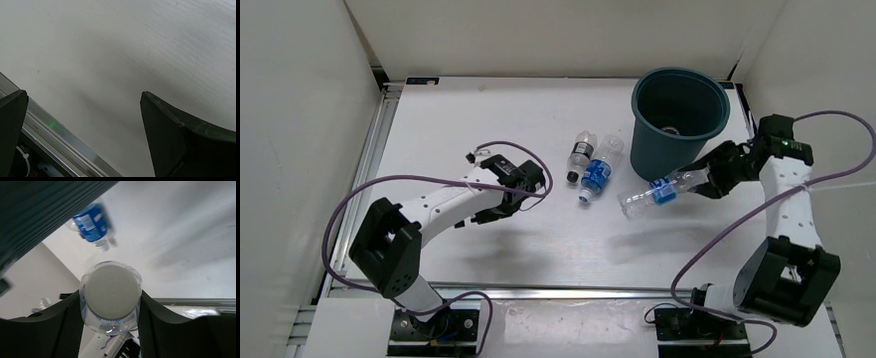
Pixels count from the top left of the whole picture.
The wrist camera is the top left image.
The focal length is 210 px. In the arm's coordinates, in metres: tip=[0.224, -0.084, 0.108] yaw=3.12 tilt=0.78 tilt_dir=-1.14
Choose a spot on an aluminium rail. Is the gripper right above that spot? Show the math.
Aluminium rail: at (47, 125)
Spot straight below the gripper: (120, 71)
Offset right in the image: about -0.127 m
Offset up in the image: about -0.104 m
Image right, in the arm's axes = (cos(yaw), sin(yaw)) = (cos(3.12), sin(3.12)) = (-1.000, 0.022)
Image up, in the arm's axes = (-sin(yaw), cos(yaw)) = (-0.022, -1.000)
Move = offset right * image right + offset up * image up = -0.127 * (-1.000, 0.022) + (-0.104) * (-0.022, -1.000) = (0.129, 0.101) m
New position = tip + move = (0.224, -0.084) + (0.129, 0.101) = (0.353, 0.017) m
Distance to move = sqrt(0.129^2 + 0.101^2) = 0.164 m
Lined up (within 0.02 m)? 0.164 >= 0.02, so no
